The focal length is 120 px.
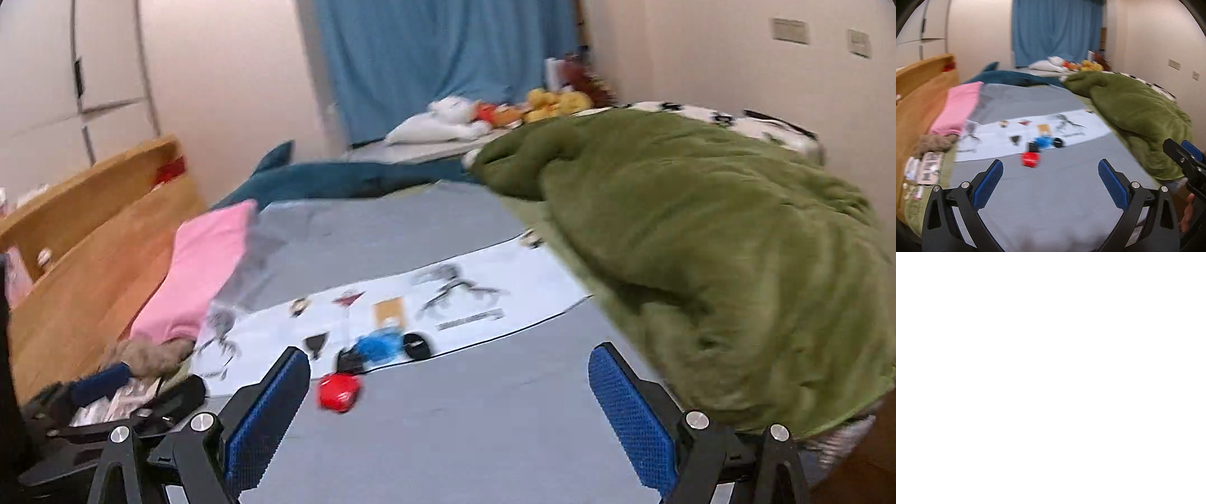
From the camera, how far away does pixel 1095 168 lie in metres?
0.475

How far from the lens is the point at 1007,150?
0.540 m

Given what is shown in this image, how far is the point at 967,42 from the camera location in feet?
2.647

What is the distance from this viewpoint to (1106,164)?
9.6cm

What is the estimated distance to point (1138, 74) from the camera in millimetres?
1257

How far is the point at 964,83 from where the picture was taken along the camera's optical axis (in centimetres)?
92.0

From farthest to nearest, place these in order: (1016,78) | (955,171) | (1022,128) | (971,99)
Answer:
(1016,78), (971,99), (1022,128), (955,171)

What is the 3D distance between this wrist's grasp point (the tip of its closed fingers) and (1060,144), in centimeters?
45.3

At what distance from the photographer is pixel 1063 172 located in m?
0.464

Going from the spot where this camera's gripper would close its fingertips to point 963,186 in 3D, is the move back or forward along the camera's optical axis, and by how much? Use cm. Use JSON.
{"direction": "back", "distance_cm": 7.1}

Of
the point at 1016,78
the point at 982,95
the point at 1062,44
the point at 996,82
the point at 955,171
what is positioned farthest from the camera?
the point at 1062,44

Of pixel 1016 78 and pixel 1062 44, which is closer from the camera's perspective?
pixel 1016 78

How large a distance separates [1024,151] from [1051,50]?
184.0 cm

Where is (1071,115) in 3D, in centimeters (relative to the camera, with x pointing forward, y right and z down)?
(80.9, 13.9, -7.0)

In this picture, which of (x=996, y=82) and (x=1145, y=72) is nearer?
(x=996, y=82)

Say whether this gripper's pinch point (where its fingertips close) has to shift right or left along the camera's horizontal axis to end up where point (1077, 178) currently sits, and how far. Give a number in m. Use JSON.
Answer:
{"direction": "right", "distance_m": 0.104}

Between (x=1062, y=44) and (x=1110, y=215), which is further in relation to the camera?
(x=1062, y=44)

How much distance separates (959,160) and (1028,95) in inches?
31.59

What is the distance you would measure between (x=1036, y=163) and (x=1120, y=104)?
60.5cm

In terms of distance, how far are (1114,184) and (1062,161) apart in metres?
0.449

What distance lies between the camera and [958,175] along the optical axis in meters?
0.388

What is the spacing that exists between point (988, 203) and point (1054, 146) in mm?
405

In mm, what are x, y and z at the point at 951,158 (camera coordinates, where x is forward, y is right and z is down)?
(452, -532, 174)

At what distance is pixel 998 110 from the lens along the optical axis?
0.844 m

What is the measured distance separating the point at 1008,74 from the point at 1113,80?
99.4 centimetres

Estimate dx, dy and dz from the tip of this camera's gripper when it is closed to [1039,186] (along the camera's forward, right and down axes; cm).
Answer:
(27.8, -4.5, 19.2)

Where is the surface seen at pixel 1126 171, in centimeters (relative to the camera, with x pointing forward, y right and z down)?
(43.3, 34.2, 20.7)
